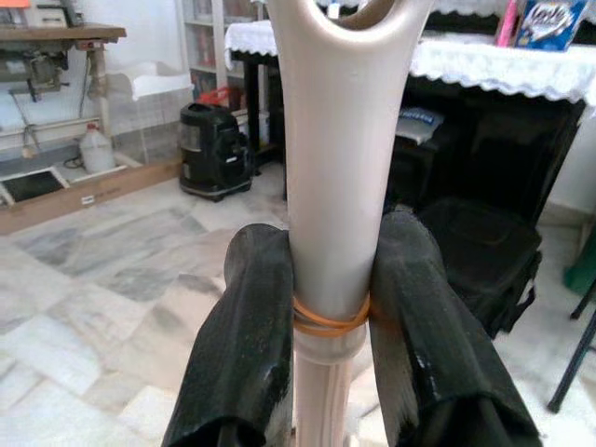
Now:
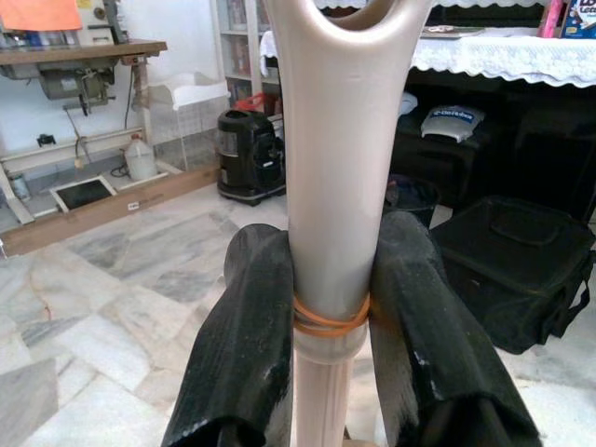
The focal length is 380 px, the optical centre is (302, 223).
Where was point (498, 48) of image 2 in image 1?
[457, 54]
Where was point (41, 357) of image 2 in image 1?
out of view
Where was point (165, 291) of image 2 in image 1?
[120, 289]
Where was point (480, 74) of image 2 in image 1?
[440, 78]
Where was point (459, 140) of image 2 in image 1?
[419, 142]
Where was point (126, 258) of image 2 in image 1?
[78, 254]
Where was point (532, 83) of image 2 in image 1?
[487, 89]
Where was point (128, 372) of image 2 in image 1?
[76, 375]
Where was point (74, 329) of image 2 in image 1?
[18, 330]
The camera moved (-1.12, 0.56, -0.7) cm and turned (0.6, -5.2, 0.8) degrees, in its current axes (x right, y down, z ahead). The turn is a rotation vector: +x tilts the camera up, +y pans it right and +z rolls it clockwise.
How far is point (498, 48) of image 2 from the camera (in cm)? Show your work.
Same point in image 1: (457, 54)
Lens distortion: small
Corrected for the turn = (457, 54) rotated by (-0.6, 5.2, -0.8) degrees = (496, 49)
Disparity in x = 496 − 498 = -2 px, too small to triangulate
Estimated depth ≈ 118.2 cm
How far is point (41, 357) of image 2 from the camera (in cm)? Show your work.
Same point in image 1: out of view, so can't triangulate
Estimated depth ≈ 105.3 cm
